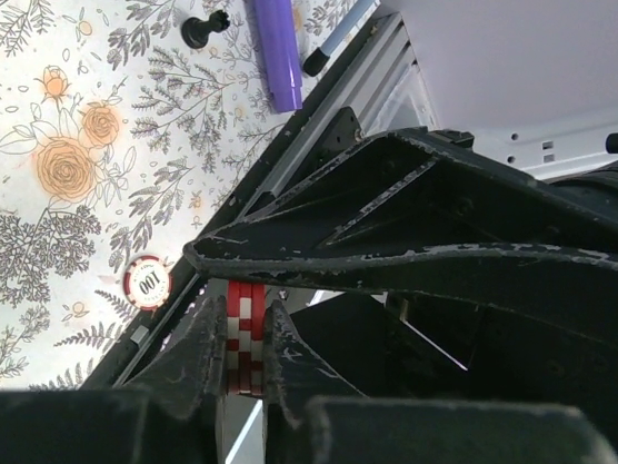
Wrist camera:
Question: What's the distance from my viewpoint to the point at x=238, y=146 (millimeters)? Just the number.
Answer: 425

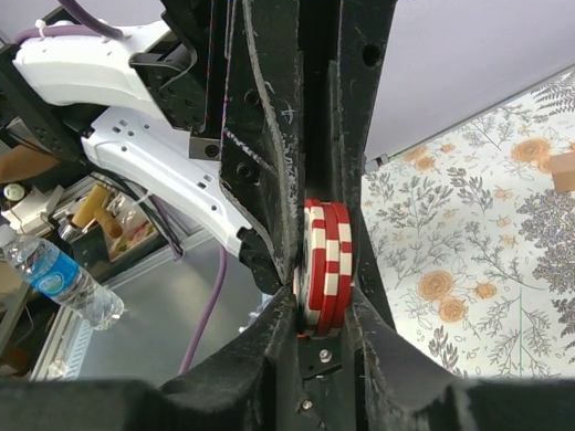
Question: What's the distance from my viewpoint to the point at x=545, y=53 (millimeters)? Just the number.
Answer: 721

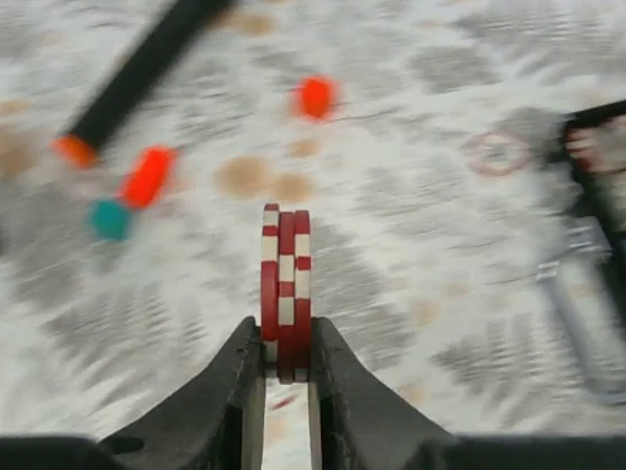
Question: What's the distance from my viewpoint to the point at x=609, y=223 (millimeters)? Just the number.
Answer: 410

